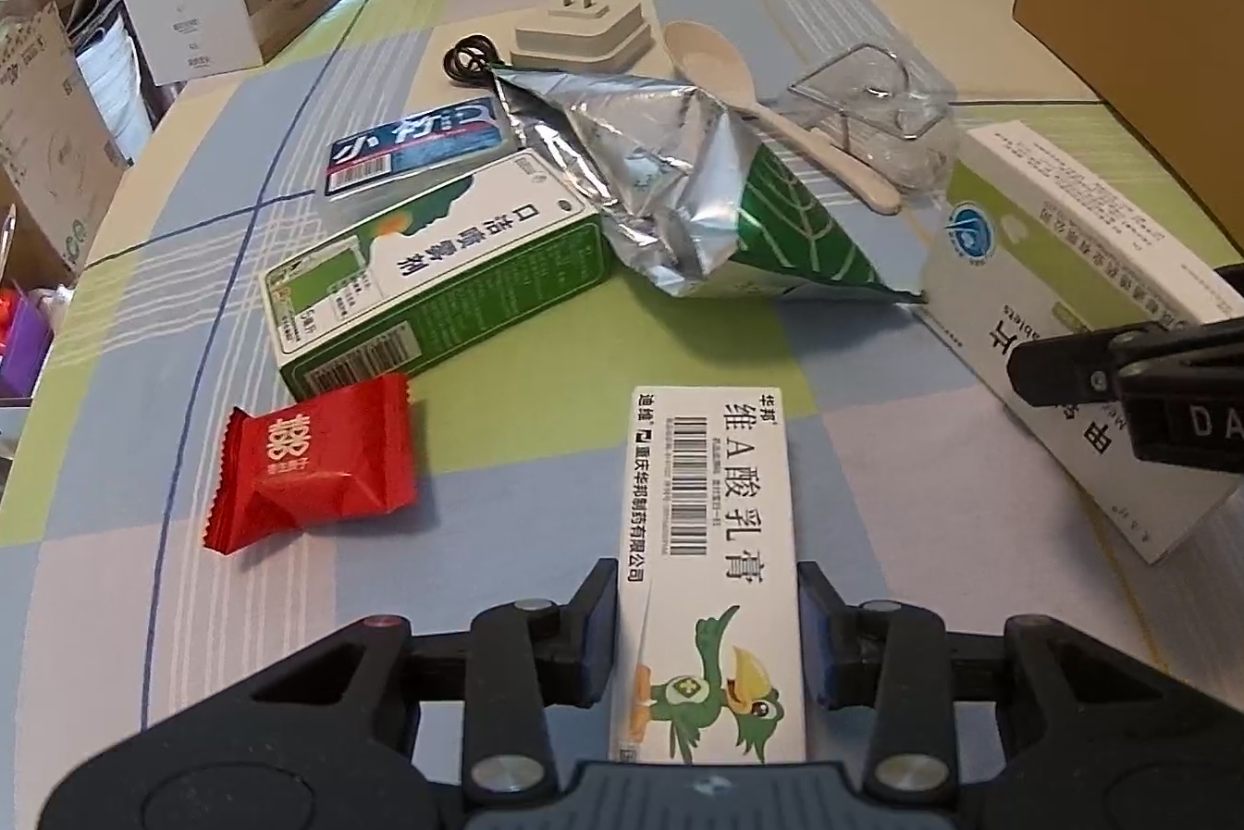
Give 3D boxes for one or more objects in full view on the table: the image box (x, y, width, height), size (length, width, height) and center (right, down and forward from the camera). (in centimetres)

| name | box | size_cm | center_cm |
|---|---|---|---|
| red candy packet | [203, 374, 213, 180] | [7.1, 4.2, 2.4] | [-9.4, 1.7, 19.1] |

